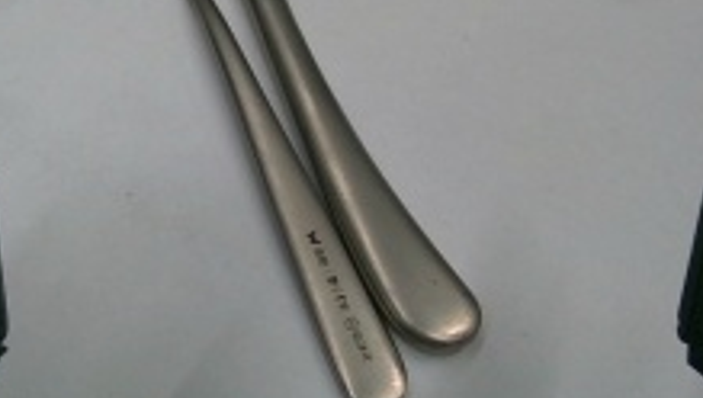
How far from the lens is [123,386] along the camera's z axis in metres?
0.130

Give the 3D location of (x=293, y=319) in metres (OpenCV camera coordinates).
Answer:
(-0.012, 0.024, 0.143)

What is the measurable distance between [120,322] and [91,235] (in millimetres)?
22

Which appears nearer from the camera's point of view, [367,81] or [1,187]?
[1,187]

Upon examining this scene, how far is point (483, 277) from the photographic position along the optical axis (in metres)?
0.156

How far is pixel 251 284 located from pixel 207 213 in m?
0.020

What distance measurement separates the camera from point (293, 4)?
0.658 ft

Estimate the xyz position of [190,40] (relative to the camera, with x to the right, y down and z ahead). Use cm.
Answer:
(-4.4, -4.4, 18.6)

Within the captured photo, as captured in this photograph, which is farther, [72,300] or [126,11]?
[126,11]

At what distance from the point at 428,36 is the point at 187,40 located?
68 mm

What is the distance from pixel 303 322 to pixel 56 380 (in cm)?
4.9

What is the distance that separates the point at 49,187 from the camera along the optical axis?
15.2 centimetres

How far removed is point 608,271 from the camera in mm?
163

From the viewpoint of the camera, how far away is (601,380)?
0.147 metres

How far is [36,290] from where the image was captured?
138mm

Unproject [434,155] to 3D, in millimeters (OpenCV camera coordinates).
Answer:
(20, -11, 175)

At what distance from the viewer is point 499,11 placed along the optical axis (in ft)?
0.696

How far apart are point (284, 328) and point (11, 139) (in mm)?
80

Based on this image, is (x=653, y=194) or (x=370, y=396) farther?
(x=653, y=194)

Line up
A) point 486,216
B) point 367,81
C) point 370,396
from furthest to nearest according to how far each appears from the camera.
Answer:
point 367,81 > point 486,216 > point 370,396

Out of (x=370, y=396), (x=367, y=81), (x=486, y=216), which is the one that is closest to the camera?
(x=370, y=396)

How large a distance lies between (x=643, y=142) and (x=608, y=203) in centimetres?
2.5

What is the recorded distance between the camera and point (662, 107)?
0.197m
